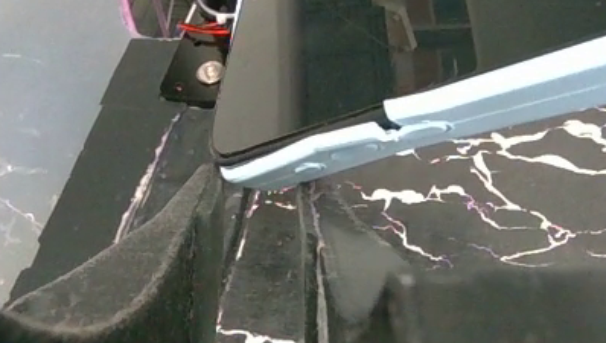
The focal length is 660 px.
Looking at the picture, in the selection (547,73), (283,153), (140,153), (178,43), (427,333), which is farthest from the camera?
(178,43)

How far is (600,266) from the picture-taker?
0.347 meters

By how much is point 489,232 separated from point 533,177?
0.044 metres

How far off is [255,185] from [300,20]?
0.036 m

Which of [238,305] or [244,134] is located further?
[238,305]

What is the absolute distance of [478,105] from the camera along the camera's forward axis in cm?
8.5

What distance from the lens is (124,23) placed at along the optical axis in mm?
505

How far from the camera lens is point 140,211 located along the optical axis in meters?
0.408

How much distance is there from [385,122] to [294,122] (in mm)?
25

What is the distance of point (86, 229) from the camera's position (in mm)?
406

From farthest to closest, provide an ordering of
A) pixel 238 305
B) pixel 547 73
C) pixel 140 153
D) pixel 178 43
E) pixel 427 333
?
1. pixel 178 43
2. pixel 140 153
3. pixel 238 305
4. pixel 547 73
5. pixel 427 333

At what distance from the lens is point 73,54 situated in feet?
1.625

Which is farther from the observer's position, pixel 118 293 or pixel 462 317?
pixel 118 293

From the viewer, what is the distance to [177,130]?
439 millimetres

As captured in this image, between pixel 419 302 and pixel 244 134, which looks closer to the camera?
pixel 419 302

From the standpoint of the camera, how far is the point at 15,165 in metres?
0.444

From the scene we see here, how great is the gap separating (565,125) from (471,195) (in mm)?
75

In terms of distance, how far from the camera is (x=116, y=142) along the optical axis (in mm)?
440

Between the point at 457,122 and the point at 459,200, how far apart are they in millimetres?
293

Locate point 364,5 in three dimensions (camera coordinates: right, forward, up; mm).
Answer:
(11, 118, 30)

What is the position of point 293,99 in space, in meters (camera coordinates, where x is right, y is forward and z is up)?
(-0.002, 0.128, 0.014)

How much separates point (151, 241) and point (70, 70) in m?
0.425

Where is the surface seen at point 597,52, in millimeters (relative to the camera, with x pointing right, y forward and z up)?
(31, 70, 13)
